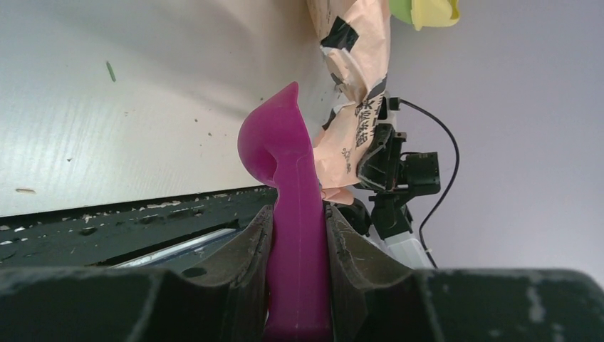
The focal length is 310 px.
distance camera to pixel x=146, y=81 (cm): 19.7
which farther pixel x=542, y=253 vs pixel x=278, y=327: pixel x=542, y=253
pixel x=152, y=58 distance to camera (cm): 19.4
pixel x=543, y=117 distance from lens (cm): 76.6
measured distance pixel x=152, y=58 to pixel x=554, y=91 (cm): 92.6
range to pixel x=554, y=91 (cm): 75.7
